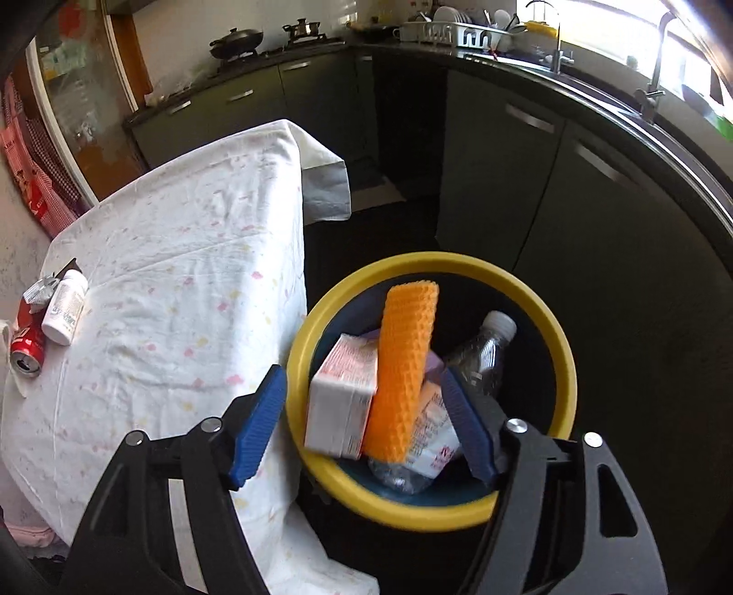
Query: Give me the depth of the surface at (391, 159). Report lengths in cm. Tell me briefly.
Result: Approximately 119.5 centimetres.
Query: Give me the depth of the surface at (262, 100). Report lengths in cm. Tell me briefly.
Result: Approximately 111.0 centimetres.
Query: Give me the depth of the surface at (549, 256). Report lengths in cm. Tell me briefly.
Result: Approximately 49.2 centimetres.
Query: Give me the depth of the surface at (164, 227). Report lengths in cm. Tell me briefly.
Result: Approximately 26.3 centimetres.
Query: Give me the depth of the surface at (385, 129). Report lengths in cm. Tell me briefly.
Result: Approximately 110.2 centimetres.
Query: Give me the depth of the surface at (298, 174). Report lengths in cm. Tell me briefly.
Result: Approximately 31.4 centimetres.
